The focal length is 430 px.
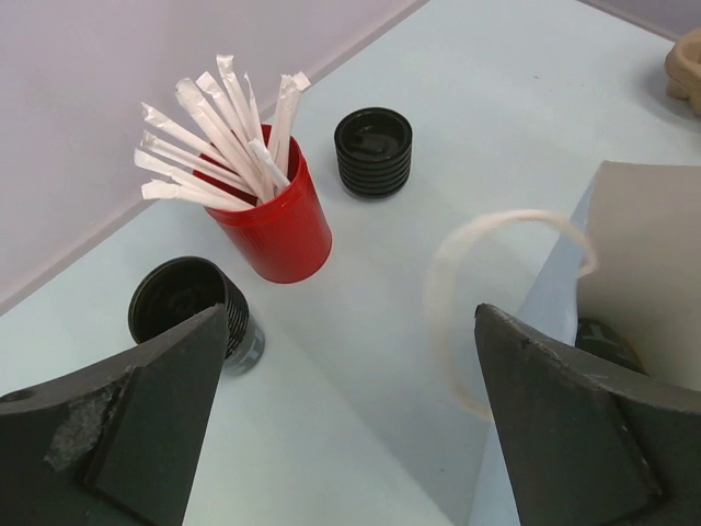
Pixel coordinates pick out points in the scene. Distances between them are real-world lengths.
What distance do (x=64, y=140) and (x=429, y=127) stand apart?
1.469 ft

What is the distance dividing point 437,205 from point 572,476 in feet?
1.510

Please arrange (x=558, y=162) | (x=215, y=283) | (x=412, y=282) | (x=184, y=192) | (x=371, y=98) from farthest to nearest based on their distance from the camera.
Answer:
(x=371, y=98) → (x=558, y=162) → (x=412, y=282) → (x=215, y=283) → (x=184, y=192)

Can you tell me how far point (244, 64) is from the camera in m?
0.581

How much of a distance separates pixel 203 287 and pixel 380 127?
27.8 cm

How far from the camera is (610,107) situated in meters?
0.560

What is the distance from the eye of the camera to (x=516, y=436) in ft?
0.370

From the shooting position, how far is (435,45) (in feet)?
2.145

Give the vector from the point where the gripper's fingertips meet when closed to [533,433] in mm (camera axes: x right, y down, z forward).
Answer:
(45, 22, -48)

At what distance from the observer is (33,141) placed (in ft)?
1.521

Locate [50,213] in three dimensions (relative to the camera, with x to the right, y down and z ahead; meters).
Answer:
(-0.378, -0.066, 0.527)

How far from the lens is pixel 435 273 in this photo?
487 millimetres

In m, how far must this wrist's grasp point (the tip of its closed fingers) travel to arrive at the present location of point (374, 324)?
0.325

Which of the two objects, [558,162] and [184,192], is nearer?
[184,192]

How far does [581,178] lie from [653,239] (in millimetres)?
285

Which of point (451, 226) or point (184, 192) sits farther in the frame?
point (451, 226)

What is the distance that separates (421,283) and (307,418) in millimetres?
190

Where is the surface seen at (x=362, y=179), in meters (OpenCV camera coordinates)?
(0.009, -0.102, 0.499)

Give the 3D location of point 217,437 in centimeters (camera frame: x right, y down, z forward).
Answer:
(-14.1, 17.6, 43.7)

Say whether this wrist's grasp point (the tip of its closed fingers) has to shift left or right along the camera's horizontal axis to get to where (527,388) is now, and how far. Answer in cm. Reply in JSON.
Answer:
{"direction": "right", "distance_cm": 4.4}

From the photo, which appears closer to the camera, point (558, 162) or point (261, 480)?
point (261, 480)

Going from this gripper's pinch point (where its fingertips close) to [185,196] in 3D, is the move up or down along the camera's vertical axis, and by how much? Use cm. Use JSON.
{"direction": "up", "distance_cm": 7.5}

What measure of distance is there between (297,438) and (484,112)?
1.560 ft

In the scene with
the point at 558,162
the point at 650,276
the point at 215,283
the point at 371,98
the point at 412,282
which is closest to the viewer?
the point at 650,276

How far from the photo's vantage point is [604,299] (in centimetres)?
34.3

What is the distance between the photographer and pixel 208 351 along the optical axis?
13.0 centimetres

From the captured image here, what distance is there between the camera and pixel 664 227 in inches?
9.93
